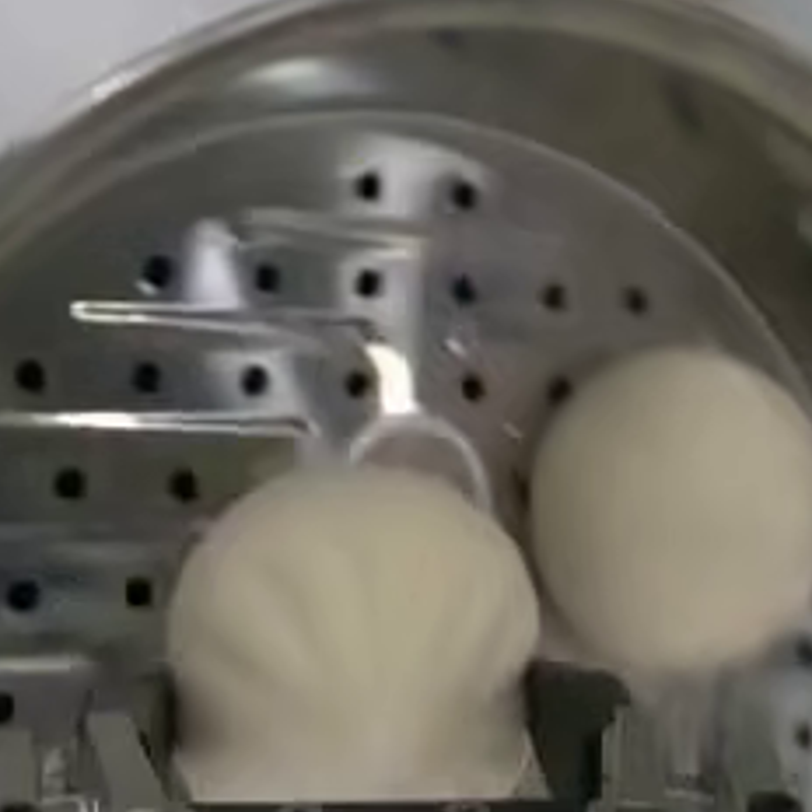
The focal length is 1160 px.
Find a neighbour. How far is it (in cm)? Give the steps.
Location: (680, 505)
Edges: (642, 351), (721, 667)
Size in the image = sqrt((721 - 642)^2 + (667 - 351)^2) = 326 px
Physical size: about 7.6 cm
Distance = focal length * physical size / size in the image = 1160 * 7.6 / 326 = 27.0 cm
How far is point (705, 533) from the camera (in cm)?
26.0
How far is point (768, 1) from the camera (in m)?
0.490
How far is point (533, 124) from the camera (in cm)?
27.3
